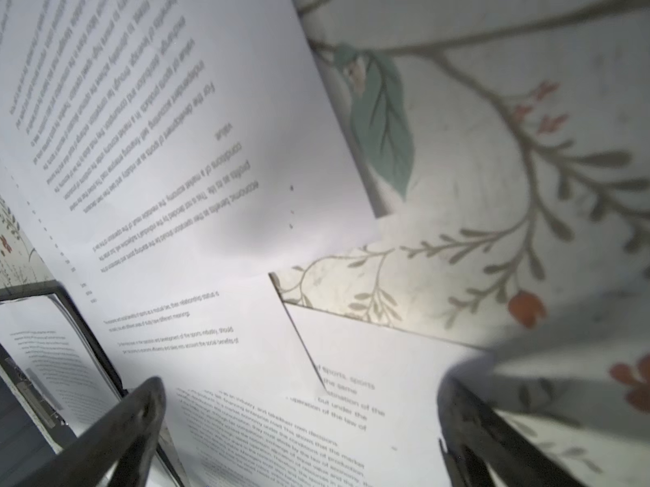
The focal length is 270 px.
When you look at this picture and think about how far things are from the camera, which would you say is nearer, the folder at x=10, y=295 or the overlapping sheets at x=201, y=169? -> overlapping sheets
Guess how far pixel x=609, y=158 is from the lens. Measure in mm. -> 61
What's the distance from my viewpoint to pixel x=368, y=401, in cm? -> 11.6
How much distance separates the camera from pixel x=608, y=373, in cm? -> 7.7
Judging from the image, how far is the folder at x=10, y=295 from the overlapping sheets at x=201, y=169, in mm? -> 335
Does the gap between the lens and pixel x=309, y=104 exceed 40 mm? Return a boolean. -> True
